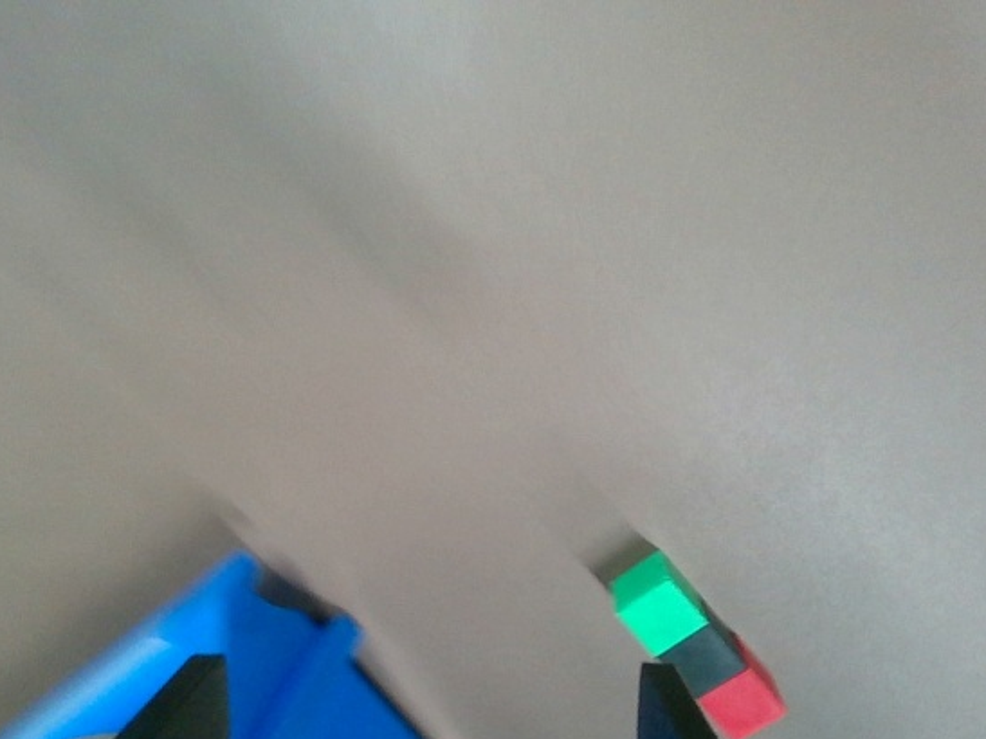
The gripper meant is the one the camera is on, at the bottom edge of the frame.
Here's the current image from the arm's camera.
Input: Does reaching the green cube seen at (658, 606) mean moving the hand left or right?
Output: right
Input: Is the green cube seen at (658, 606) still farther away than 0.07m along the line the tool tip is pointing? Reply YES or NO.
Output: YES
